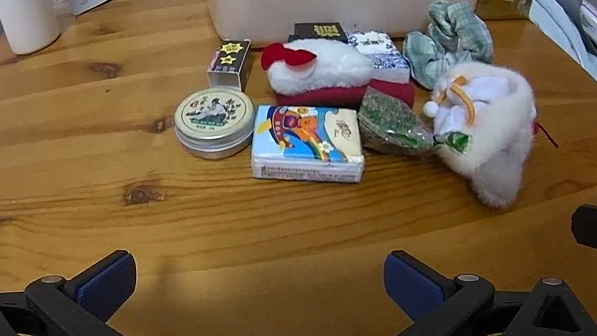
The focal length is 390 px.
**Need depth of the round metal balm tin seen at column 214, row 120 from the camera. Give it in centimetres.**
24.1

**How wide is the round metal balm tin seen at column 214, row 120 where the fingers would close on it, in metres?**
0.050

